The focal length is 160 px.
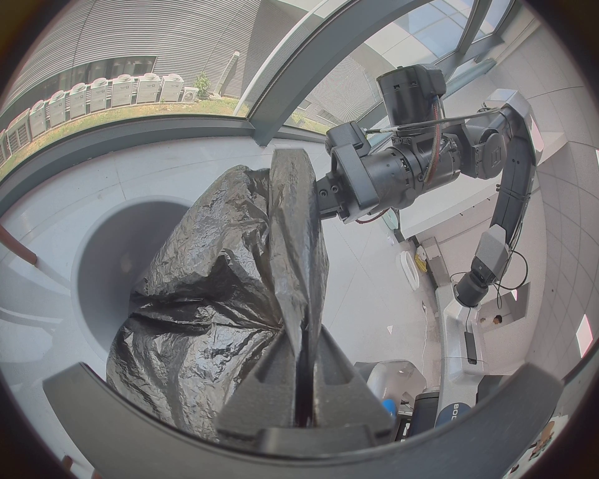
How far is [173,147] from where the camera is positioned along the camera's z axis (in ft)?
1.453

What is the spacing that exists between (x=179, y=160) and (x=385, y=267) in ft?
4.795

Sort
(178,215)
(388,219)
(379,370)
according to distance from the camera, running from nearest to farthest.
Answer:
1. (178,215)
2. (379,370)
3. (388,219)

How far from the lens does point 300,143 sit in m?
1.142

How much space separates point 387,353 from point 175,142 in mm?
1488

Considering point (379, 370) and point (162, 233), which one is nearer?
point (162, 233)

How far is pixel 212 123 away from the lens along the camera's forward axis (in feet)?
1.775

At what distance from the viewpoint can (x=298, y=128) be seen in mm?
1116

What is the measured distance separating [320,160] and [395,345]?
147.9 centimetres

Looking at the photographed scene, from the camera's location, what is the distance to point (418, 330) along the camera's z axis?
1306 millimetres

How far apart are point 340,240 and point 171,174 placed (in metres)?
0.833

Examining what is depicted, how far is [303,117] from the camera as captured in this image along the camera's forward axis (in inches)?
40.99

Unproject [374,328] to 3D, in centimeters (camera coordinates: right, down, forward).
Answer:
(42.2, 49.6, 79.2)

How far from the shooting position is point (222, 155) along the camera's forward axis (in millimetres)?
584

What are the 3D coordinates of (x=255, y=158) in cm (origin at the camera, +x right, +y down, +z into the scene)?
(-20.7, -39.1, 71.5)

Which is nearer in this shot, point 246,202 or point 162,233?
point 246,202

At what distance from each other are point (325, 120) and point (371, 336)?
1691 mm

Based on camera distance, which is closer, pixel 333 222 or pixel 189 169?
pixel 189 169

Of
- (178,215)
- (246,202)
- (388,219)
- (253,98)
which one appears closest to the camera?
(246,202)

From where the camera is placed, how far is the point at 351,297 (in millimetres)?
760

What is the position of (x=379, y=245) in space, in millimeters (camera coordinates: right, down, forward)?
(695, 51, 1324)

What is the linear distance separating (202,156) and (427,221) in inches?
90.14

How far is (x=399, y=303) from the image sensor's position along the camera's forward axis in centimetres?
117.8
